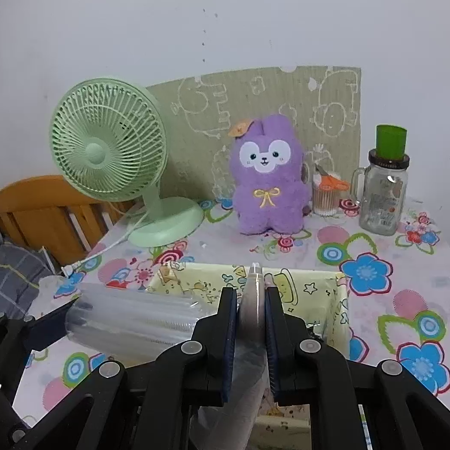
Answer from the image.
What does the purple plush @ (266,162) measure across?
11.6 centimeters

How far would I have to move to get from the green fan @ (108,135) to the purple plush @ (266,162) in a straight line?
25.8 centimeters

